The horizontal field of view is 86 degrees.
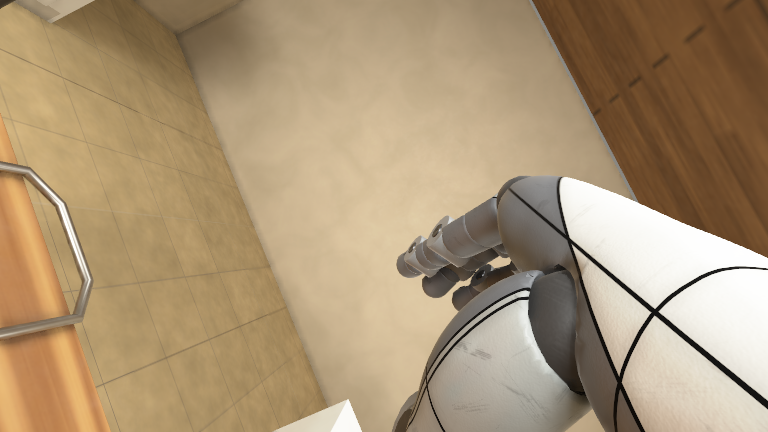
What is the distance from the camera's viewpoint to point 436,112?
3088 mm

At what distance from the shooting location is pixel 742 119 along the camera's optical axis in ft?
5.68

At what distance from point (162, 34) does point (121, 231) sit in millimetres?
2059

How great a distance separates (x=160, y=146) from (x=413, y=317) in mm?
1985

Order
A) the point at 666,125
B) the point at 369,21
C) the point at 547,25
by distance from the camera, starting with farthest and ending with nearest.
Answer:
the point at 369,21
the point at 547,25
the point at 666,125

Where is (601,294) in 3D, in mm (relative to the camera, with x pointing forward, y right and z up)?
(70, 37, -13)

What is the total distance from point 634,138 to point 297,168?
90.44 inches

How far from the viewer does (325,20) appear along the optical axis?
323.7 cm

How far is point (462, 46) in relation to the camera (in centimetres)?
310.2

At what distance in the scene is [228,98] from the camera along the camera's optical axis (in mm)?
3280

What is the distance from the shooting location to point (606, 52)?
241.9cm

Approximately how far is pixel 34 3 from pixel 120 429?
1.81 metres

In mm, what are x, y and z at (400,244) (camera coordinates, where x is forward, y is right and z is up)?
(3047, 122, -211)

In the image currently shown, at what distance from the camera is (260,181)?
3201mm

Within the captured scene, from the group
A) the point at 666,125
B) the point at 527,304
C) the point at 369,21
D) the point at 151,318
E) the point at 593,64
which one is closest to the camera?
the point at 527,304

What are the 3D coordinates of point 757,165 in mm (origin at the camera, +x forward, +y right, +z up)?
(1762, 1595, 216)

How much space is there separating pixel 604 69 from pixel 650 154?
58.2 centimetres

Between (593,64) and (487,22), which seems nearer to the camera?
(593,64)

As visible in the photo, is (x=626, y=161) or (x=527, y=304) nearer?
(x=527, y=304)

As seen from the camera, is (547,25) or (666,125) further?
(547,25)

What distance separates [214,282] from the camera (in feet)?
7.52

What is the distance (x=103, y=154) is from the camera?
187.0 centimetres

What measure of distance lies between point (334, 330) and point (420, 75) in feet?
6.62
